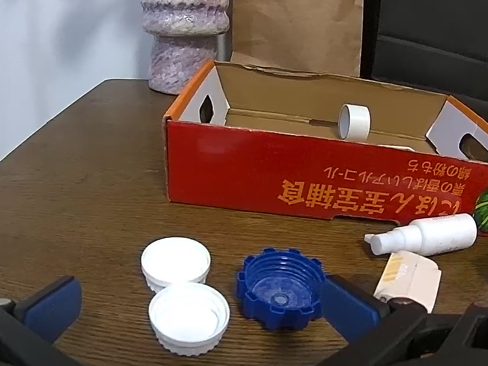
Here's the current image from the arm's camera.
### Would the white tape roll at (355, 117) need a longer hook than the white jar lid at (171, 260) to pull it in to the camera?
yes

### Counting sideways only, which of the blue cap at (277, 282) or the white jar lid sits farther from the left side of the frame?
the blue cap

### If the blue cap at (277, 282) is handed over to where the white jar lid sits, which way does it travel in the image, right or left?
left

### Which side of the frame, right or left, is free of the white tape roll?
left

